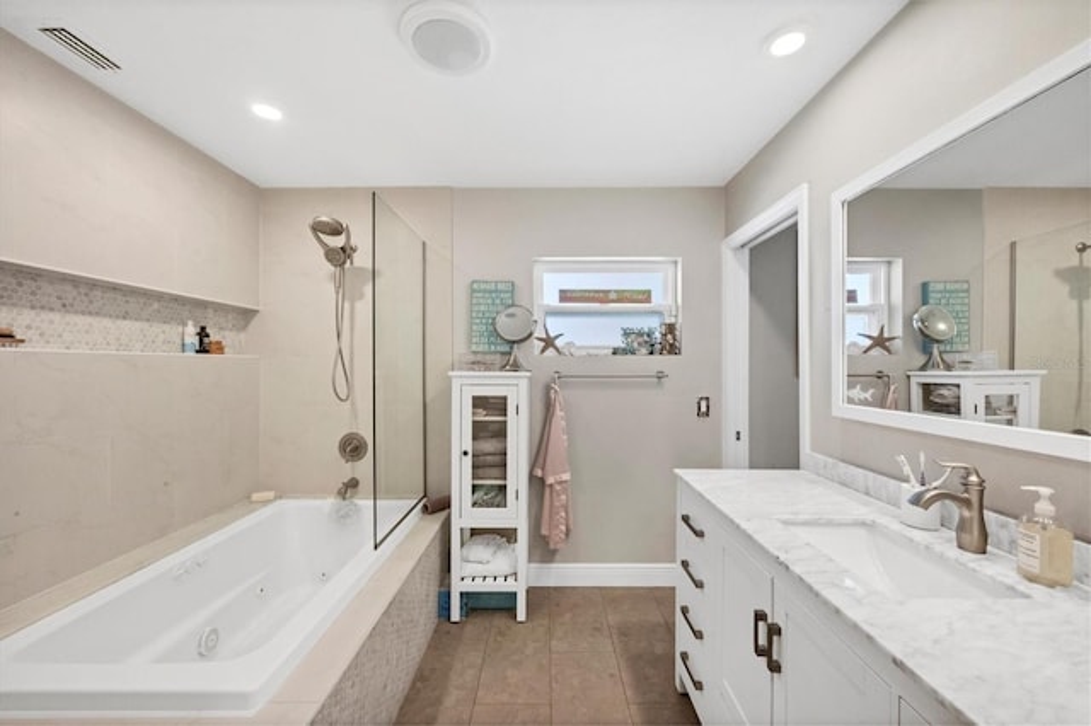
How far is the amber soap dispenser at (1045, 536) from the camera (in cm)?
78.2
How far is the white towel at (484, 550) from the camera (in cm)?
218.0
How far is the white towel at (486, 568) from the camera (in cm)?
210.5
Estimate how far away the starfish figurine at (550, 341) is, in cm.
242.0
